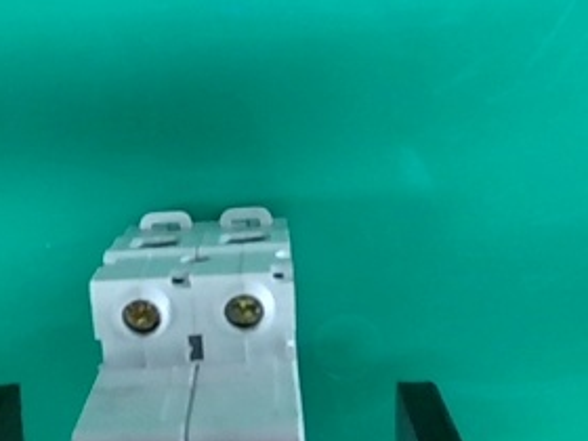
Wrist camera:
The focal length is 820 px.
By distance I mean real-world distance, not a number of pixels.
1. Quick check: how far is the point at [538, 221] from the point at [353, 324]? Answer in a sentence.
The straight-line distance between the point at [538, 221] and the point at [353, 324] is 48 mm.
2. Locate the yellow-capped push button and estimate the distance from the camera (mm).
This image doesn't seem to have a yellow-capped push button in it.
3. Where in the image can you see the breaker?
[190, 416]
